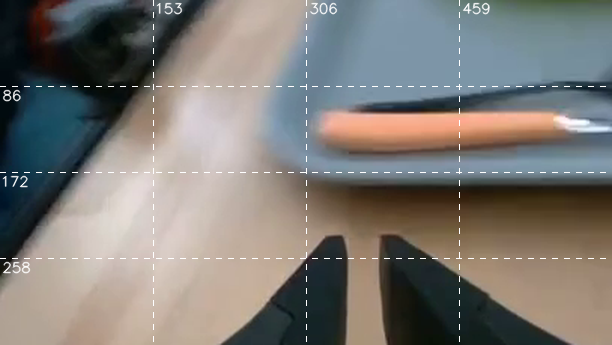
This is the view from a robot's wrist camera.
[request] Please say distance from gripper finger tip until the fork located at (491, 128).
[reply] Roughly 11.9 cm
